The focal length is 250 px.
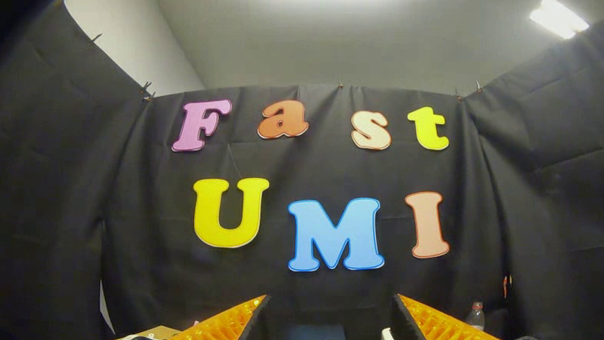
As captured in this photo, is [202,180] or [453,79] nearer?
[202,180]

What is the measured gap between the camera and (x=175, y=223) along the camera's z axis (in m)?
0.973

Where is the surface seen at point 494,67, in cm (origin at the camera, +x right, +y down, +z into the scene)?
(216.2, -152.5, 211.4)

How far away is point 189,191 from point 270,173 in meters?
0.378

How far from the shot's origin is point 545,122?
601 mm

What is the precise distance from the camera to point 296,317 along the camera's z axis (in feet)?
2.494

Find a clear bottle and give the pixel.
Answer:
[474, 314]

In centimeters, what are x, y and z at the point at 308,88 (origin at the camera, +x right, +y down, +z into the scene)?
(2.3, -52.3, 134.4)

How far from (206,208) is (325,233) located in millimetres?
505

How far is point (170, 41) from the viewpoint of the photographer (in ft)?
8.325

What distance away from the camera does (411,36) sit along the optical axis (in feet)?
7.236

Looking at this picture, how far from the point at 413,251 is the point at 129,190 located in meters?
1.320

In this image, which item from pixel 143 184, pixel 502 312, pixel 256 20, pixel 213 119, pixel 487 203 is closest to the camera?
pixel 502 312

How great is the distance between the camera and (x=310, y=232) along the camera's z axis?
91.5 cm

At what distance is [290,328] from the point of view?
0.519m

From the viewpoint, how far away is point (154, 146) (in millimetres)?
1200

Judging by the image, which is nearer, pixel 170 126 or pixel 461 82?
pixel 170 126

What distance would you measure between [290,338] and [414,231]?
2.180 ft
